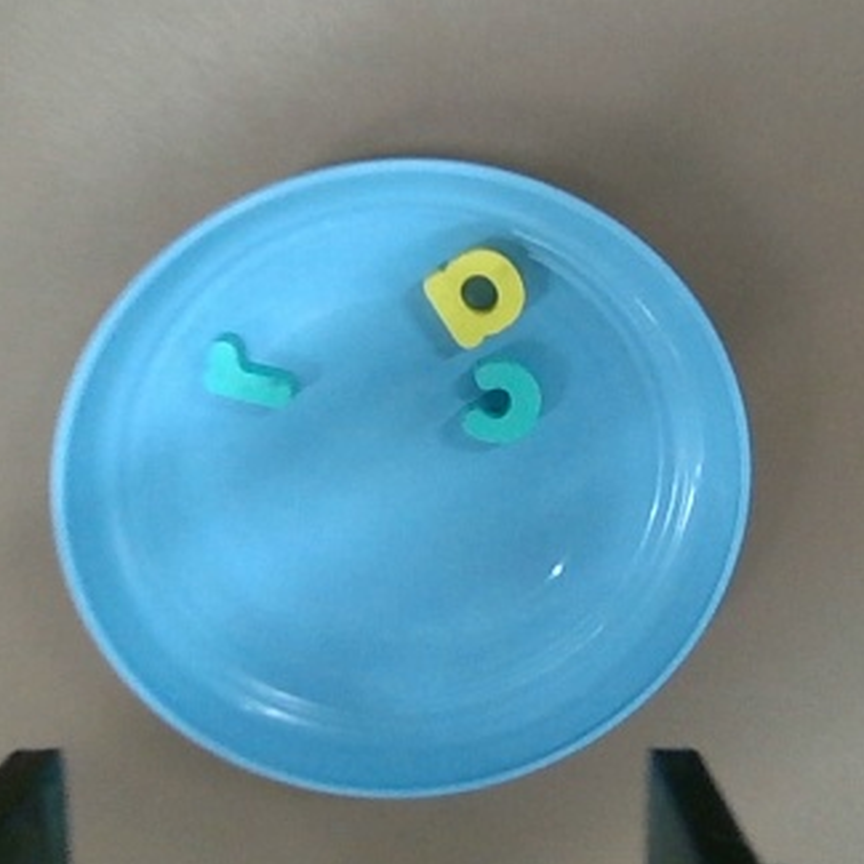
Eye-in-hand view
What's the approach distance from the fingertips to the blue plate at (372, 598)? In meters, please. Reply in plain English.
I'd say 0.153 meters.
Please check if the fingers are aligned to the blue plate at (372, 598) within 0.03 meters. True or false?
True.
